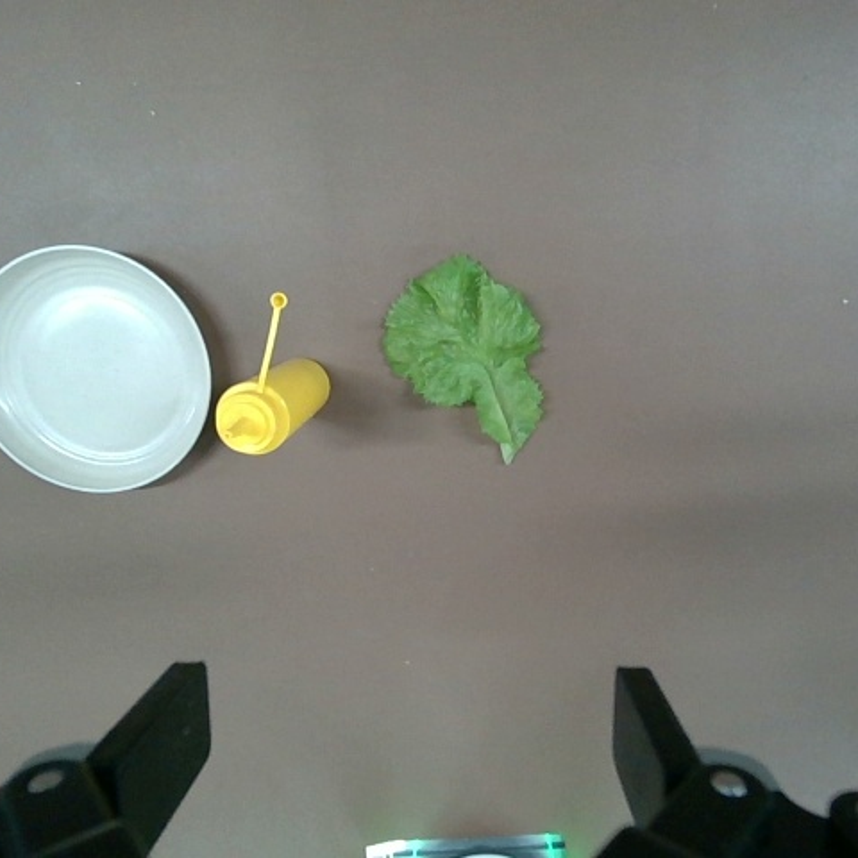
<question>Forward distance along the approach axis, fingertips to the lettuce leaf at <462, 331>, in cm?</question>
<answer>About 40.4 centimeters.</answer>
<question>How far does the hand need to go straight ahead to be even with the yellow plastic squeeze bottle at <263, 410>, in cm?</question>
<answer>Something like 27.1 centimeters.</answer>
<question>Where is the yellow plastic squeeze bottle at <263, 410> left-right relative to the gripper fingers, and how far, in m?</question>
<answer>Best guess: 0.110 meters to the left.</answer>
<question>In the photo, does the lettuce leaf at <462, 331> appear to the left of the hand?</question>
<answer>nope</answer>
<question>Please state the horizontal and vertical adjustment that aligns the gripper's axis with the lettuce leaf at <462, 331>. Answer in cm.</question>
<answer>Go 1.3 centimeters to the right and 9.4 centimeters up.</answer>
